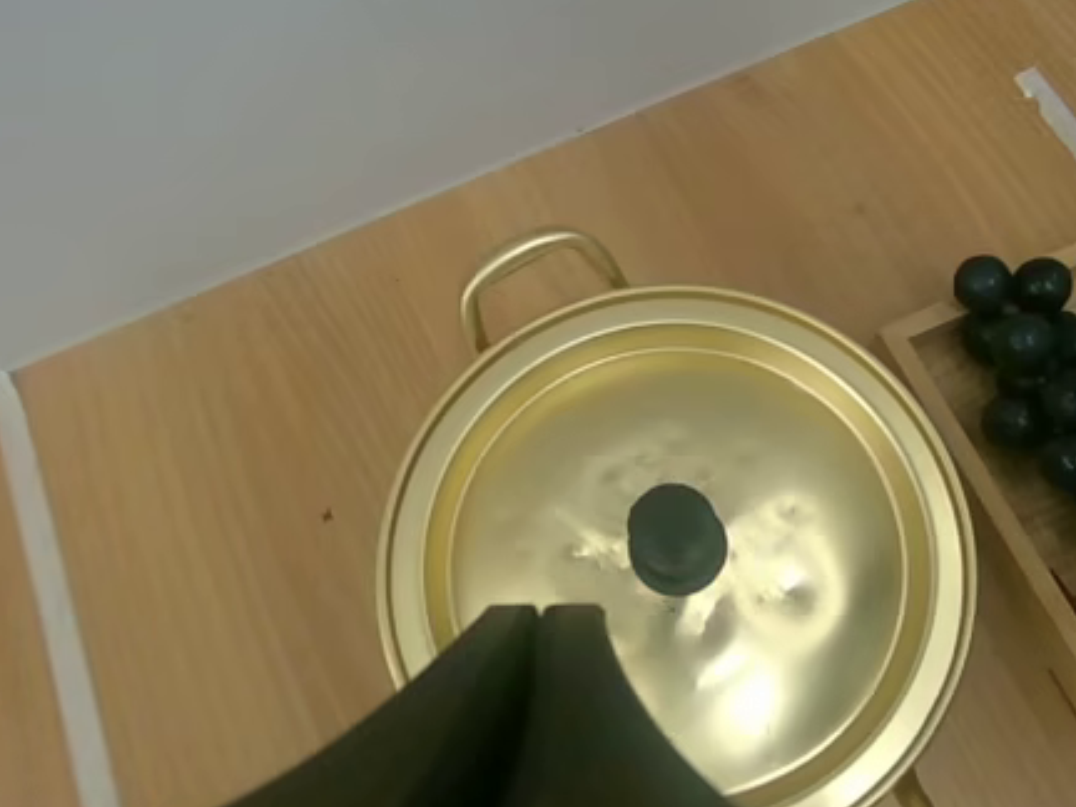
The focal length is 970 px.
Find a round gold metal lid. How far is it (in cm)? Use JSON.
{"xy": [798, 676], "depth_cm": 26.8}
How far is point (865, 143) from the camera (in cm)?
41.6
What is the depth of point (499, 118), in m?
0.397
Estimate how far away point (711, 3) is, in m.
0.390
